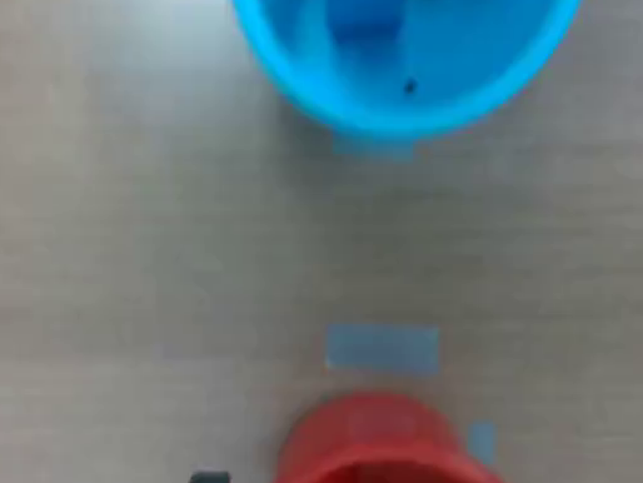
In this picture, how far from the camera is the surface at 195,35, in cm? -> Estimated at 28.4 cm.
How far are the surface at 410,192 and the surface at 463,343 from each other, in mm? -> Just about 63 mm.
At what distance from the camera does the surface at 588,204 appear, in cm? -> Estimated at 29.6 cm.
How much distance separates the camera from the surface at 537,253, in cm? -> 29.8 cm from the camera.
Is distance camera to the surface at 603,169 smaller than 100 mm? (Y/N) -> N
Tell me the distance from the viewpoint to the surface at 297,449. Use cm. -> I'd say 26.4 cm.
